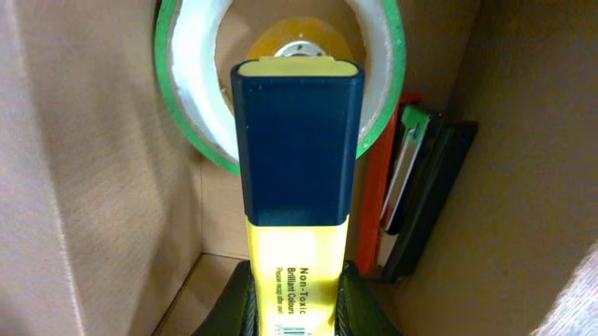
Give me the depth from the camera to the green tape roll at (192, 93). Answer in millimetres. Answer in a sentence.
From the lens, the green tape roll at (192, 93) is about 123 mm away.
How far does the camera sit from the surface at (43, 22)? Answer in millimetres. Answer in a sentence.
The camera is separated from the surface at (43, 22) by 71 mm.
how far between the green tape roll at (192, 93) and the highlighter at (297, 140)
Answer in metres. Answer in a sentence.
The 3D distance between the green tape roll at (192, 93) and the highlighter at (297, 140) comes to 0.079 m.
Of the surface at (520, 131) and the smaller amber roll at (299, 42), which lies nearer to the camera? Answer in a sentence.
Between the surface at (520, 131) and the smaller amber roll at (299, 42), the one that comes first in depth is the surface at (520, 131).
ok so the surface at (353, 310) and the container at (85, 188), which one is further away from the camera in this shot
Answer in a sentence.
Given the surface at (353, 310) and the container at (85, 188), the farther one from the lens is the container at (85, 188).
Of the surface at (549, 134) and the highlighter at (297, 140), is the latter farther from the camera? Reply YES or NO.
NO
